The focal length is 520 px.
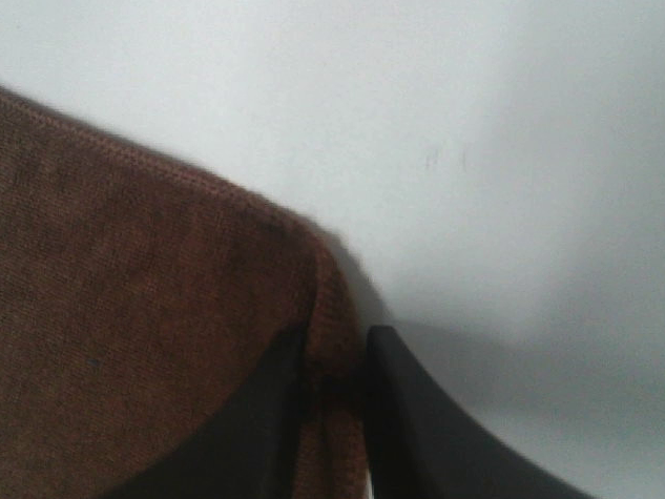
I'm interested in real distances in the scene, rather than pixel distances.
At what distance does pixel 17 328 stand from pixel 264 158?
86mm

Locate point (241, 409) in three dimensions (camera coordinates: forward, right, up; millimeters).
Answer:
(82, -14, -24)

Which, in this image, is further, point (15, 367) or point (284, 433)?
point (15, 367)

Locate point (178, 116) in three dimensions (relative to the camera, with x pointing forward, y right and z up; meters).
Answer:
(0.130, -0.038, 0.033)

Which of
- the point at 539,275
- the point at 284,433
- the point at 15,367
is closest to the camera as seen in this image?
the point at 284,433

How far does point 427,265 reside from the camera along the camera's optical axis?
0.117 m

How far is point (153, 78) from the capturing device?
0.131 meters

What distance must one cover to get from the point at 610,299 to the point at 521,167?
0.104 ft

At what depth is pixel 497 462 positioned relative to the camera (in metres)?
0.068

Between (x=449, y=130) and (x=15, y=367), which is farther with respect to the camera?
(x=15, y=367)

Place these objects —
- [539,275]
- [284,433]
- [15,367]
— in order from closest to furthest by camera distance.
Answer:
[284,433]
[539,275]
[15,367]

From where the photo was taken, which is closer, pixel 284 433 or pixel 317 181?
pixel 284 433

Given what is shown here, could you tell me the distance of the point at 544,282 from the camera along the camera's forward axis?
11.0cm

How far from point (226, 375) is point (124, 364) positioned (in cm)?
3.1

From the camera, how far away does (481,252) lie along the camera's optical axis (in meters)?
0.114

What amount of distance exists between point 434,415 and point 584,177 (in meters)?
0.059

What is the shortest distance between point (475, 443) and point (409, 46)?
0.081m

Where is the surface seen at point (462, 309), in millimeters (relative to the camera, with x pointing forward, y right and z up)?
(116, 28, -13)

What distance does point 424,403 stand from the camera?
8.4cm

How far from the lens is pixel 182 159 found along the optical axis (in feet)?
0.433

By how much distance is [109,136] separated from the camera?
13.7 centimetres

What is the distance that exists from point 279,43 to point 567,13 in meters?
0.061

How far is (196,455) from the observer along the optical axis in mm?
69
